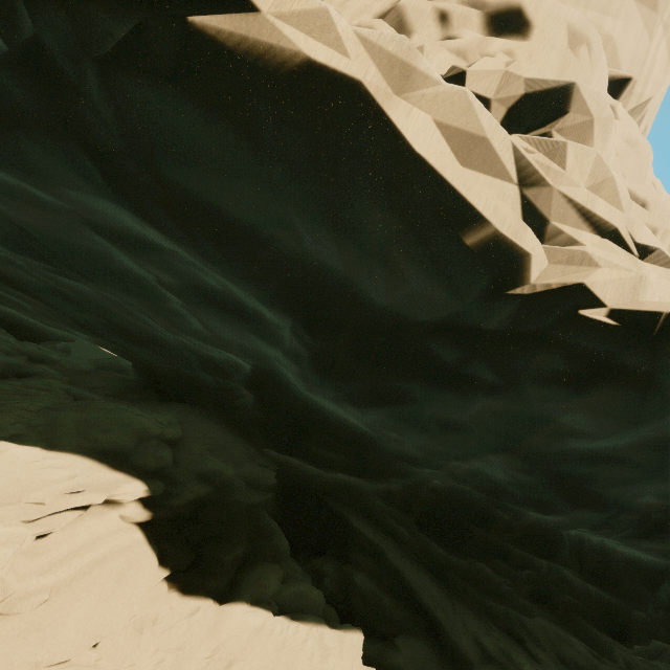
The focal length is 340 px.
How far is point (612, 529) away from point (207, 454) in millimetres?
9299

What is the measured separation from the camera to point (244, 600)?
623 centimetres

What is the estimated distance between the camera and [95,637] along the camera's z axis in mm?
4215

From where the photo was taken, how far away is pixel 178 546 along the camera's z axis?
5980 mm

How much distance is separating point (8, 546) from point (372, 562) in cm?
1044

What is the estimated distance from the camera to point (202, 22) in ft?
8.72

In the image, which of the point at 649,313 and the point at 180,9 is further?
the point at 649,313

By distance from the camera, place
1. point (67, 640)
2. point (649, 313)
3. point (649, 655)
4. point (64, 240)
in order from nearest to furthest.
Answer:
point (649, 313) → point (67, 640) → point (64, 240) → point (649, 655)

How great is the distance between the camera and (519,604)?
38.6ft

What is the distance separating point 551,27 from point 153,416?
1159 cm

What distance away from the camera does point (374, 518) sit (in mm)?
14023

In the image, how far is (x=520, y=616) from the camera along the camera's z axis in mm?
13141

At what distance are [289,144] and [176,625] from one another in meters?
7.03

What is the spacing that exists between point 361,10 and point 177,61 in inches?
211

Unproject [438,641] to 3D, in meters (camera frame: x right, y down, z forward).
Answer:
(3.05, 9.05, 9.90)

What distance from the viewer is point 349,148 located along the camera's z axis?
3.37 m

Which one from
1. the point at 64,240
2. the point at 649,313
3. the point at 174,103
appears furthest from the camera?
the point at 64,240

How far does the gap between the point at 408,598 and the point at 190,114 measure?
13373 mm

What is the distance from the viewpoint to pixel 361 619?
9742mm

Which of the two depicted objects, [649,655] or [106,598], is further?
[649,655]

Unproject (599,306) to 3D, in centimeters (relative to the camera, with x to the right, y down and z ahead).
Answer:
(319, -35, 404)

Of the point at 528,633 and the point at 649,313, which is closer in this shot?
the point at 649,313

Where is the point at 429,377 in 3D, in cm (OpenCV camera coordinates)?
(151, 68, 534)
